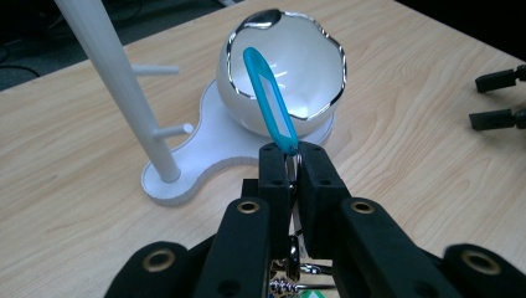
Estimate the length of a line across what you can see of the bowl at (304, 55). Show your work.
Physical size ≈ 13.3 cm
Opposite edges: (216, 70), (345, 74)
Size in pixels = sqrt((345 - 216)^2 + (74 - 70)^2) = 129 px
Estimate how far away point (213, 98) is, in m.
0.34
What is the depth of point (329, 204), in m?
0.08
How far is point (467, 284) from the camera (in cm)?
5.1
